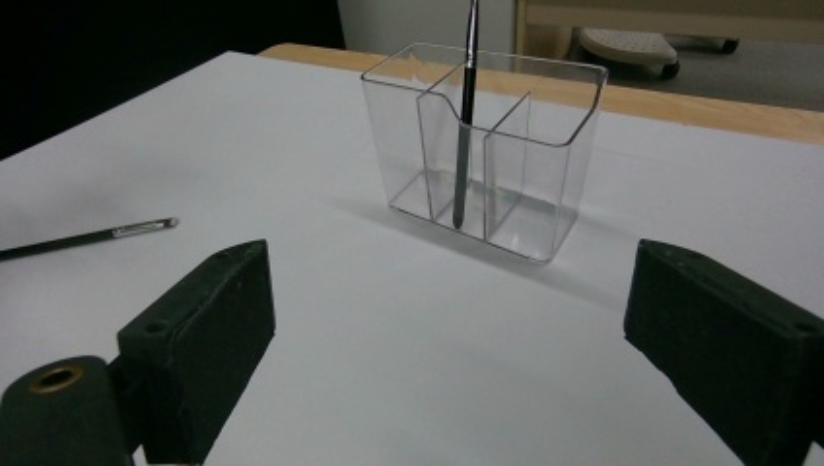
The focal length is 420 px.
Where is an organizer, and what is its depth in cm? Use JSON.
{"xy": [508, 212], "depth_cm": 24.8}
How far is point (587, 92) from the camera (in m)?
0.23
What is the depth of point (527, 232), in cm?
24.9
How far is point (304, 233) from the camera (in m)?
0.31
